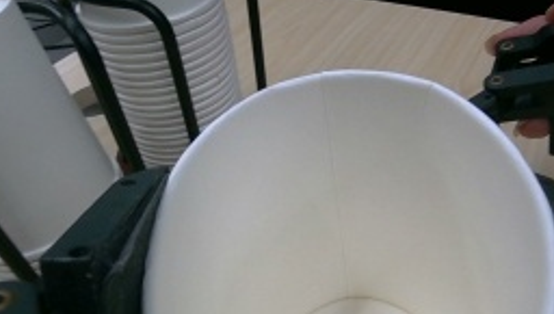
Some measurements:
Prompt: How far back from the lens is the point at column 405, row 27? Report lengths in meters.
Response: 0.424 m, roughly.

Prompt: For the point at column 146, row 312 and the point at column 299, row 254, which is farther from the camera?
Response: Farther: the point at column 299, row 254

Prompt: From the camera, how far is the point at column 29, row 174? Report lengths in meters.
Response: Close to 0.181 m.

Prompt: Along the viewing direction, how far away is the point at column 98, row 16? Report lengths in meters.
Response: The depth is 0.222 m.

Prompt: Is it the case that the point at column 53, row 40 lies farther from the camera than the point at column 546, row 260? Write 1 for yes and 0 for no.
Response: 1

